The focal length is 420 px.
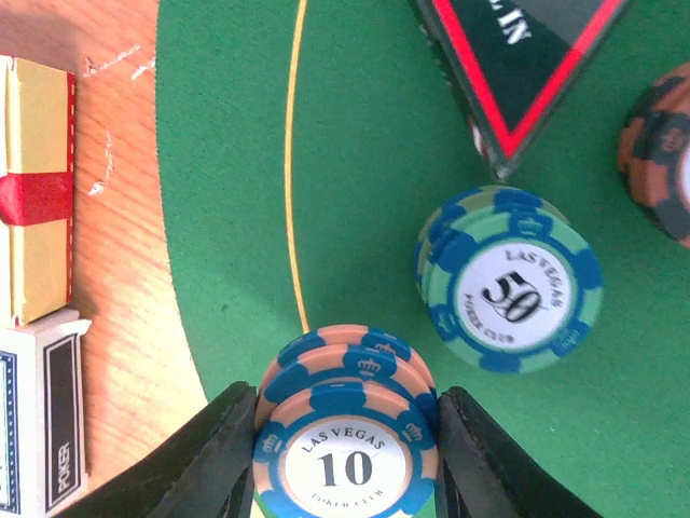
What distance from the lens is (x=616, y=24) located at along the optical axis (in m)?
0.09

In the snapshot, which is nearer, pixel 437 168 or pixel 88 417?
pixel 437 168

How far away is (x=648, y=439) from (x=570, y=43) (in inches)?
4.31

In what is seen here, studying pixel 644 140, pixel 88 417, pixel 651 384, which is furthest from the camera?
pixel 88 417

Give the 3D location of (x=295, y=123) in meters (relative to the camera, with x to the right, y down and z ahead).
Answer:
(-0.013, -0.034, 0.108)

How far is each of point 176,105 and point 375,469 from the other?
10.1 cm

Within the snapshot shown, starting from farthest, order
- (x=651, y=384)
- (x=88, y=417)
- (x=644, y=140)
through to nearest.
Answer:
(x=88, y=417) > (x=651, y=384) > (x=644, y=140)

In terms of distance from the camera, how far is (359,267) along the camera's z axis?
11.5cm

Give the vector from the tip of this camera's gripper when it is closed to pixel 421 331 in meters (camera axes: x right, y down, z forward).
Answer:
(0.020, -0.013, 0.023)

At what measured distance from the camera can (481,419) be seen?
74mm

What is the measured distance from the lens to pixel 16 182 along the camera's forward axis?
9.9 cm

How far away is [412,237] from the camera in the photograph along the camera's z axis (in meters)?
0.11

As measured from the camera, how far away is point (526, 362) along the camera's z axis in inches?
4.06

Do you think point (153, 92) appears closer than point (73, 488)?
Yes

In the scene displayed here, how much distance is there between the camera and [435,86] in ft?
0.34

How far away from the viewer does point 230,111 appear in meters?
0.11

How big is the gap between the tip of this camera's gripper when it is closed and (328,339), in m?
0.02

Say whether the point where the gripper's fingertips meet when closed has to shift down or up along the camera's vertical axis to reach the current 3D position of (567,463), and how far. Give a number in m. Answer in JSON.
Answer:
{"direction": "down", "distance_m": 0.027}

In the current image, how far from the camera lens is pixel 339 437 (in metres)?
0.09

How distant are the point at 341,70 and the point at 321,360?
0.229 ft

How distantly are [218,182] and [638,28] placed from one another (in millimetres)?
108

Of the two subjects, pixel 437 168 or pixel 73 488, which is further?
pixel 73 488

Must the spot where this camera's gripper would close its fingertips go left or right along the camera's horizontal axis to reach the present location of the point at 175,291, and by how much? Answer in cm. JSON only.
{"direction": "left", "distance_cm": 5.0}

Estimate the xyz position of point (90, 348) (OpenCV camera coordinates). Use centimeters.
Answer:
(-8.0, 2.8, 13.1)

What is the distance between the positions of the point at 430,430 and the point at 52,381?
106 millimetres

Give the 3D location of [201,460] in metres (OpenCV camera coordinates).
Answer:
(-0.022, 0.030, 0.063)

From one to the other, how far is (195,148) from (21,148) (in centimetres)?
3.9
